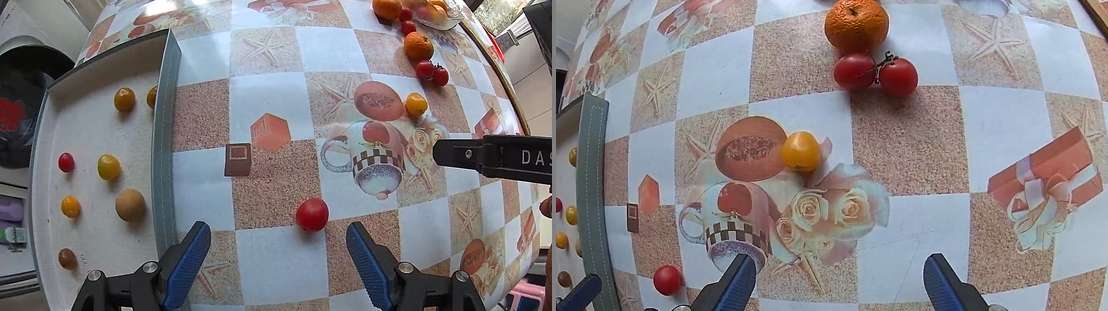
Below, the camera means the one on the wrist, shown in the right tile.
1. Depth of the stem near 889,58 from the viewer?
It's 5.0 inches away.
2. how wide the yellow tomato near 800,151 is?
Roughly 0.9 inches.
